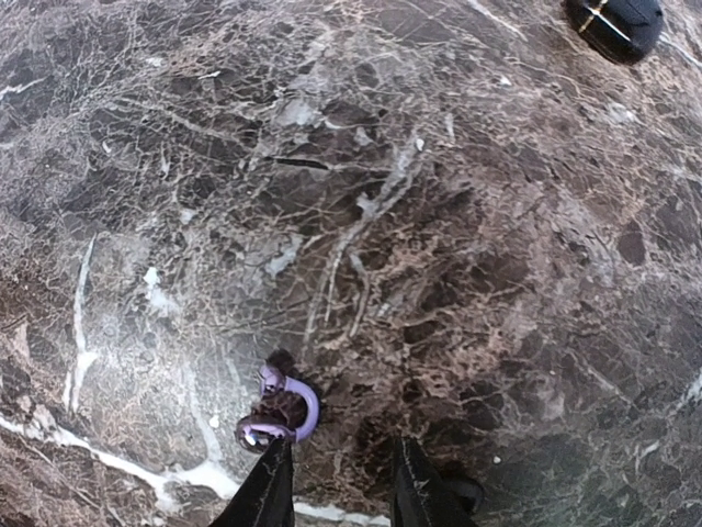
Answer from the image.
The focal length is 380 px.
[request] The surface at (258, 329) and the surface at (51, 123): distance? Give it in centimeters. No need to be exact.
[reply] 13 centimeters
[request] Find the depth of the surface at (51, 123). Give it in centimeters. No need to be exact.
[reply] 13 centimeters
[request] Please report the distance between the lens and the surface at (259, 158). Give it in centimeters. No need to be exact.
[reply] 12 centimeters
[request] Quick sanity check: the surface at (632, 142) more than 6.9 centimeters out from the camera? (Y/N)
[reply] Y
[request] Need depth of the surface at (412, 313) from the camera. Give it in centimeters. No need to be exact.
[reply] 12 centimeters
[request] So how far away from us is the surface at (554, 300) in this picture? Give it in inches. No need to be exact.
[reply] 5 inches
